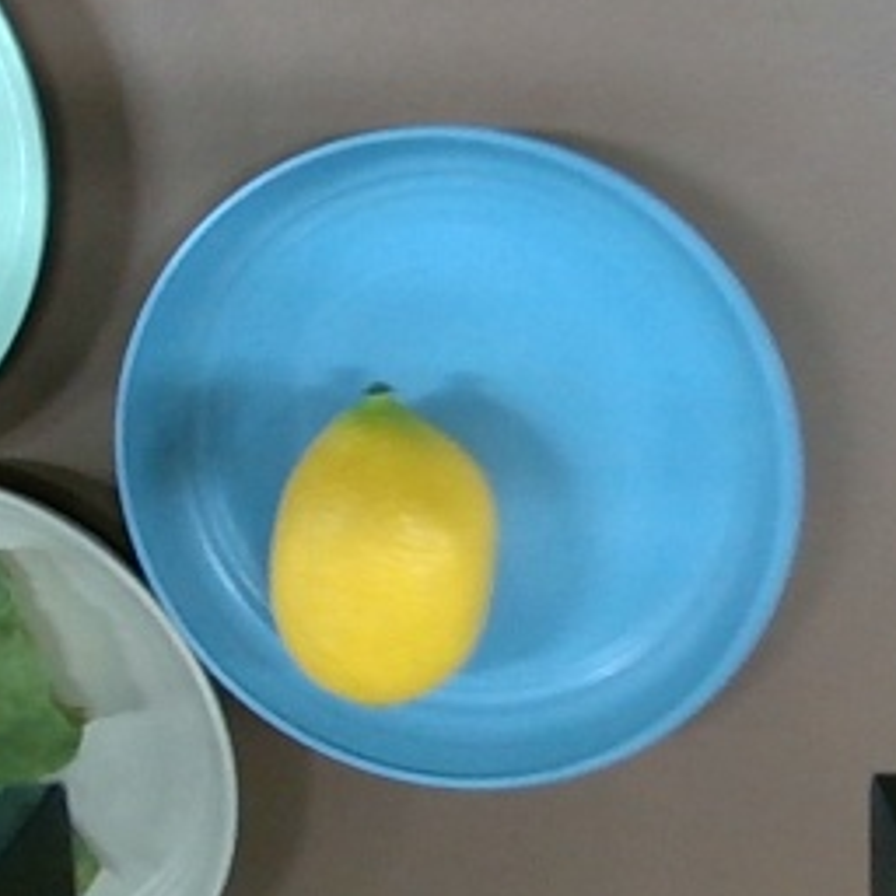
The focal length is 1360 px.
Suppose the right arm holds the blue plate near x=481, y=271 and the left arm holds the lemon, each across its width. Which arm has its fingers farther apart, right arm or left arm? Answer in JSON.
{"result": "right arm"}
Holding which one near the lens would still let the robot see more of the scene, the lemon or the blue plate near x=481, y=271? Answer in JSON.
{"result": "the lemon"}
